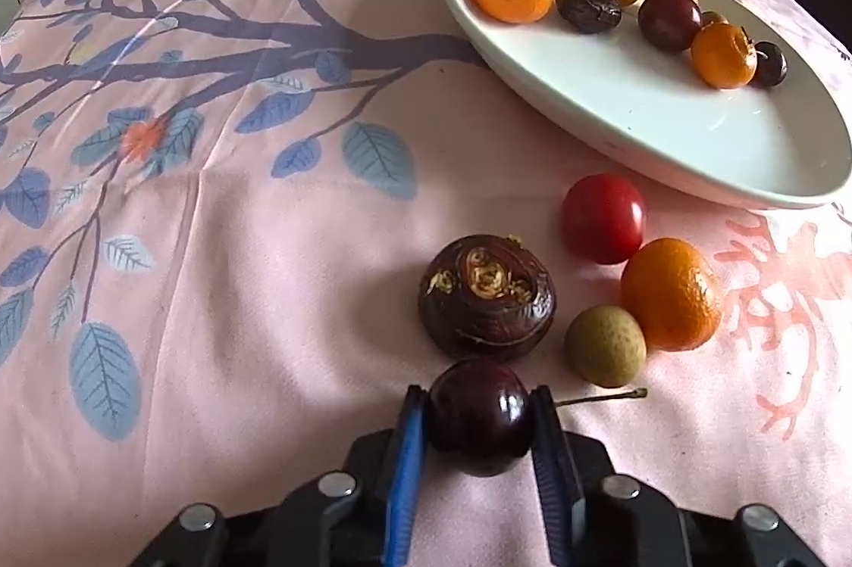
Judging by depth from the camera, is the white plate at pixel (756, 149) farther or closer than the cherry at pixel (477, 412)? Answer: Farther
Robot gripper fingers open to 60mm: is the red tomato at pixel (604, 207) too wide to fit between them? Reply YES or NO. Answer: NO
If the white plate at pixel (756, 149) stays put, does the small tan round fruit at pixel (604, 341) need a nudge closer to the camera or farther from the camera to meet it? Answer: Farther
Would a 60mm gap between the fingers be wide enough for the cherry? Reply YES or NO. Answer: YES
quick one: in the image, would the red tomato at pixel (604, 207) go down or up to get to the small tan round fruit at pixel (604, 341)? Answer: Down
